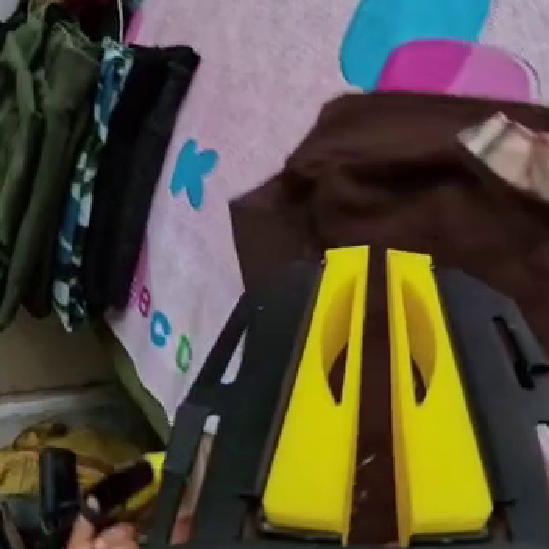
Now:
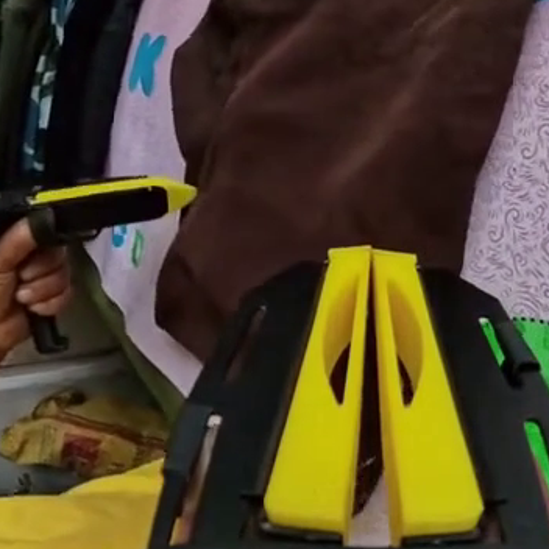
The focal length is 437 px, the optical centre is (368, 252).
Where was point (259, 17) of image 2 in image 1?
[346, 202]
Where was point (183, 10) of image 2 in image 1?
[239, 134]
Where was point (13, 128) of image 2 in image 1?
[51, 224]
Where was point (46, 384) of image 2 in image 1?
[27, 415]
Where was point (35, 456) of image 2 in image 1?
[15, 486]
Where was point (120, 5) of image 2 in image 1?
[163, 103]
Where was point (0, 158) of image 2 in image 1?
[38, 252]
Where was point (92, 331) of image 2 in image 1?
[74, 365]
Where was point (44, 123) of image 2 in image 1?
[84, 221]
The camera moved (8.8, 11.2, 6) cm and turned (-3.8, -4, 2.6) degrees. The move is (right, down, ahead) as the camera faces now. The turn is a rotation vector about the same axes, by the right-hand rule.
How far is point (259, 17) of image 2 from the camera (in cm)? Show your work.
Match in image 1: (346, 202)
Lens distortion: too large to triangulate
Depth ≈ 29.8 cm
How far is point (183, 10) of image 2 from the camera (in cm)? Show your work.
Match in image 1: (239, 134)
Lens distortion: too large to triangulate
Depth ≈ 43.7 cm
